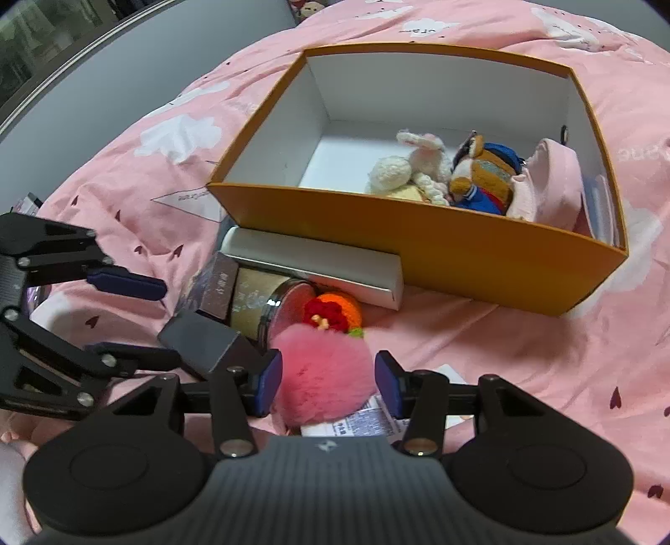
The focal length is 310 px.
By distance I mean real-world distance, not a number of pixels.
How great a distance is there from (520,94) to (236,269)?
342 mm

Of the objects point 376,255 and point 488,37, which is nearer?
point 376,255

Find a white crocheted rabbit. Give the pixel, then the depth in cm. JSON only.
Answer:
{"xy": [418, 167], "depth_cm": 23.3}

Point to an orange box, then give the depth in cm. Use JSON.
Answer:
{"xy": [481, 260], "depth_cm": 19.3}

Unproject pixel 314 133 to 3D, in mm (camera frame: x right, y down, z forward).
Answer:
(-19, -185, 361)

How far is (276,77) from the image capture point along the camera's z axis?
1.342ft

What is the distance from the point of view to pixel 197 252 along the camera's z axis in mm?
332

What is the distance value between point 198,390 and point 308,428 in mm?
108

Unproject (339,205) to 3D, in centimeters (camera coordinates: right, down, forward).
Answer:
(0.7, -4.9, 19.7)

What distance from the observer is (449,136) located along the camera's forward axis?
1.077 ft

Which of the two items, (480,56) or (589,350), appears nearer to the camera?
(589,350)

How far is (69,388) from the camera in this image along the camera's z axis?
103mm

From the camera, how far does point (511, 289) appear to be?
0.211 meters

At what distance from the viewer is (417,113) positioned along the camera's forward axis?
33.2 centimetres

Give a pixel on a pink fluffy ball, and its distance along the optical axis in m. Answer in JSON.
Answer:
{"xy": [327, 377], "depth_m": 0.180}

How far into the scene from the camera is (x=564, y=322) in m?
0.210

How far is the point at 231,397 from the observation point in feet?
0.268

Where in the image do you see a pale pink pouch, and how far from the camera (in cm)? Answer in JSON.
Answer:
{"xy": [549, 188], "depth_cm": 14.6}

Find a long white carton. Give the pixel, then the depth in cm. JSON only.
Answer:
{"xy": [318, 263], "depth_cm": 23.9}

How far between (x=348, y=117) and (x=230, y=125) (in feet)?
0.509

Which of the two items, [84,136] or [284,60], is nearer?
[284,60]

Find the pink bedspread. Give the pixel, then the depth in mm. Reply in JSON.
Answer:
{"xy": [523, 356], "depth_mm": 214}

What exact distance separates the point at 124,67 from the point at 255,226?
4.769 feet
